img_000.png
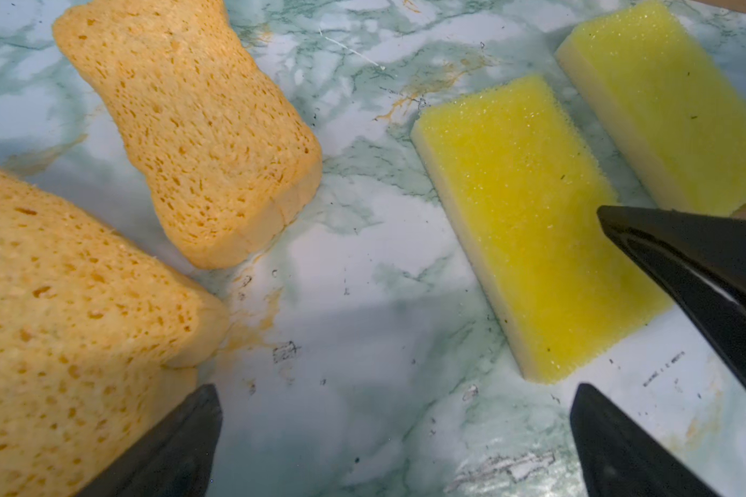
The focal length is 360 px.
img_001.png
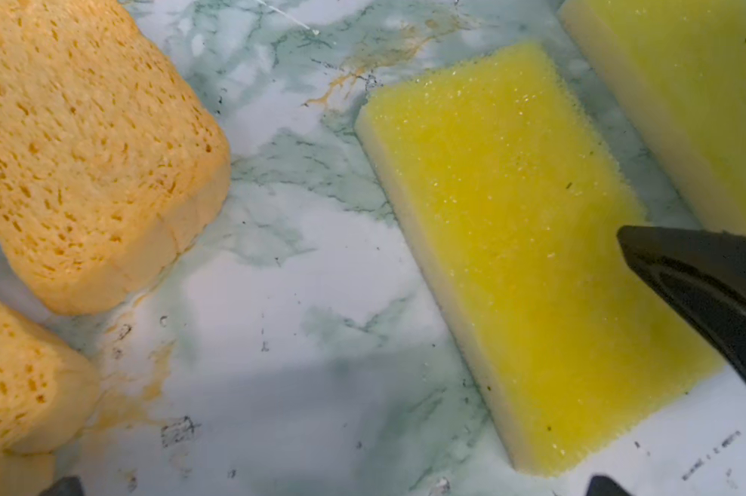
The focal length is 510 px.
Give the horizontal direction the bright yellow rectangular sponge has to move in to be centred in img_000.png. left
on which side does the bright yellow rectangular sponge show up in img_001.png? right
